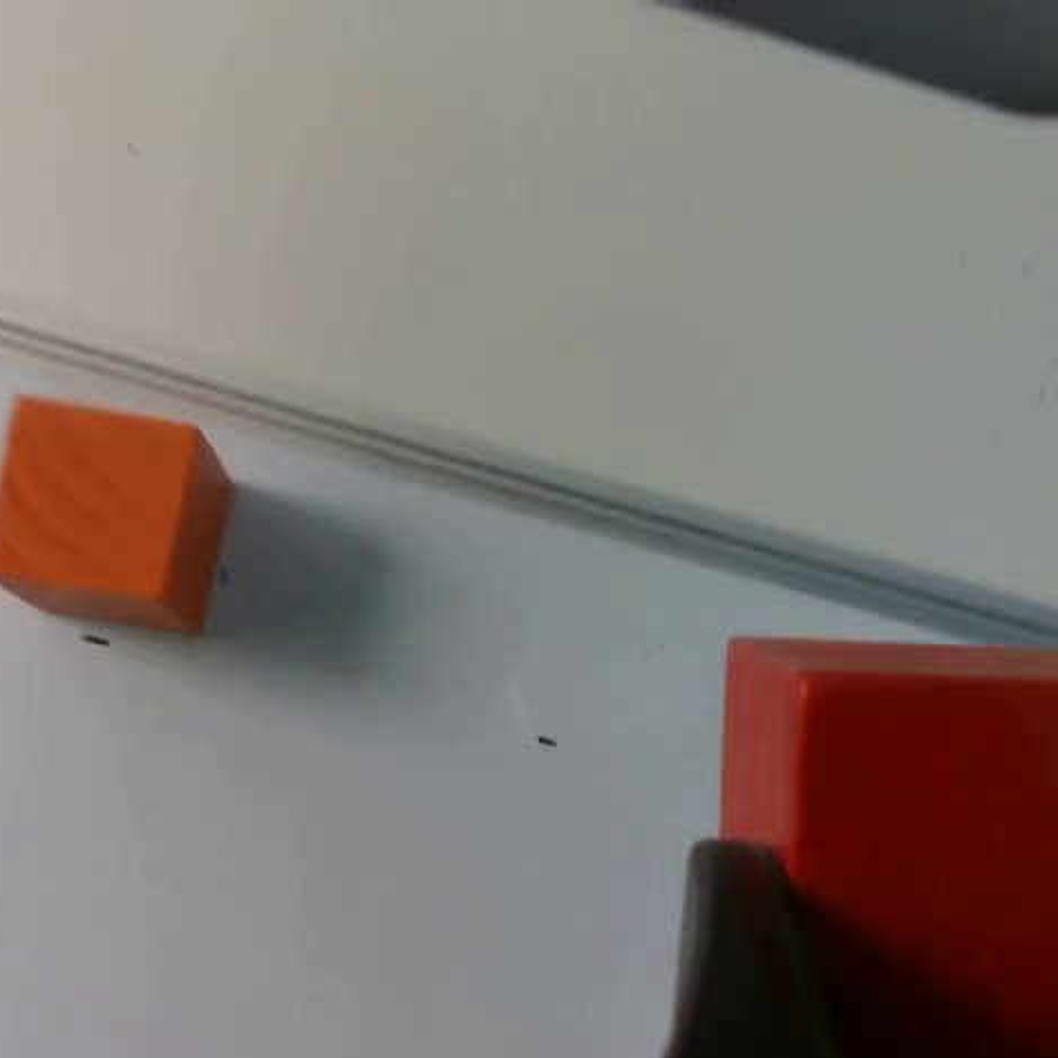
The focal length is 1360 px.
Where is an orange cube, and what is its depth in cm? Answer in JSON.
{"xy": [106, 511], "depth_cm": 35.9}
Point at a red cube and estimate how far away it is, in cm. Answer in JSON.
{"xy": [985, 781], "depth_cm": 10.5}
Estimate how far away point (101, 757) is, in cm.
40.2
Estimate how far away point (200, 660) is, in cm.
40.7
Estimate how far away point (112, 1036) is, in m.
0.392
